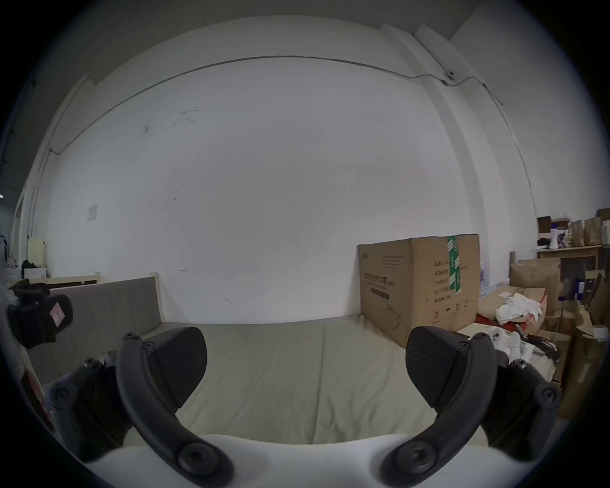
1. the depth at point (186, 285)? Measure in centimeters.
110.5 centimeters
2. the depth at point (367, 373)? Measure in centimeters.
52.3 centimeters
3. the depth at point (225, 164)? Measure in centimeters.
119.0 centimeters
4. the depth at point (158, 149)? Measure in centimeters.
113.6 centimeters
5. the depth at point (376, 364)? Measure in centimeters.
57.1 centimeters
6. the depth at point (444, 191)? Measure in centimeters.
136.7 centimeters
